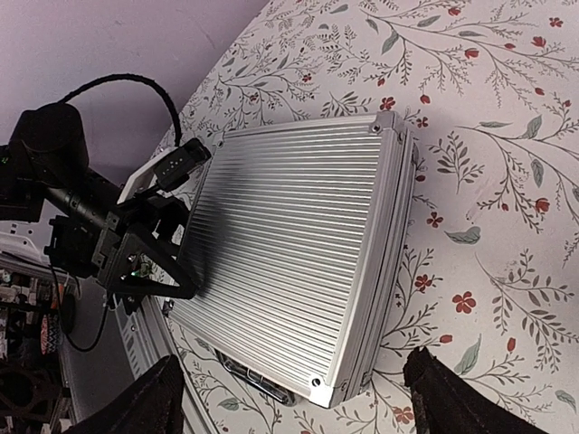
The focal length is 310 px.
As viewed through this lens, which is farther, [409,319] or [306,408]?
[306,408]

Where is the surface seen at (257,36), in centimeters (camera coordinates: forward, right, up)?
(48.2, -6.0, 31.7)

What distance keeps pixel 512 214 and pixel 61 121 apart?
368 millimetres

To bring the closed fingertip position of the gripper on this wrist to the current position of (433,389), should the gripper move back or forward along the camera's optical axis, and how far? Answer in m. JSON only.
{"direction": "back", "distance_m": 0.021}

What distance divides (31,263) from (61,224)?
1.354ft

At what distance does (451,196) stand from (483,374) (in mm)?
137

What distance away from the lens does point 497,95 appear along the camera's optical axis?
0.705 ft

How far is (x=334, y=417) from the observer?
21.8 cm

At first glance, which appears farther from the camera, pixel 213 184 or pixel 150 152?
pixel 150 152

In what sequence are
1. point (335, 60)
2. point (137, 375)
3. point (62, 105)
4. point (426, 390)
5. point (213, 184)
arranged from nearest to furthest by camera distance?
point (426, 390) < point (62, 105) < point (213, 184) < point (335, 60) < point (137, 375)

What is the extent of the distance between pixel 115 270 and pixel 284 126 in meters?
0.192

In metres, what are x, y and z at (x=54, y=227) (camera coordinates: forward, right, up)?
(0.366, -0.351, -0.018)

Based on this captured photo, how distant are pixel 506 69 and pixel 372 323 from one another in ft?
0.826

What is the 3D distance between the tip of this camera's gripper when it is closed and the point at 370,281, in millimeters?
106

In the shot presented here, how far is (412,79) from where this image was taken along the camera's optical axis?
272 millimetres

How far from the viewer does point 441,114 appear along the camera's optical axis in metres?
0.244

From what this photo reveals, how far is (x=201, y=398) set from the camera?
1.006 ft

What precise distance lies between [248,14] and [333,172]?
0.547 m

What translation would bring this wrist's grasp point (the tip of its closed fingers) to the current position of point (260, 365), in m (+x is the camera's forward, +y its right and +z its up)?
(0.111, -0.024, -0.056)

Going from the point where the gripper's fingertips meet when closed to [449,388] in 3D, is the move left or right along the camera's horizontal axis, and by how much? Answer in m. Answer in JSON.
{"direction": "right", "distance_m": 0.040}

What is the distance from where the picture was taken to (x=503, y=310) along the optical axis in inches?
6.80

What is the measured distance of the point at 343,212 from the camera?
20.3cm

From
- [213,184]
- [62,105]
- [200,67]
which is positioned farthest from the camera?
[200,67]

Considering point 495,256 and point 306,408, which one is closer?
point 495,256

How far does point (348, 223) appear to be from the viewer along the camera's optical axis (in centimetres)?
19.8

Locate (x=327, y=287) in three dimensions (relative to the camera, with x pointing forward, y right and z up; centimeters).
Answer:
(19.3, 2.3, -4.6)

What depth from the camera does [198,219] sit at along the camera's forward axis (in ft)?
0.990
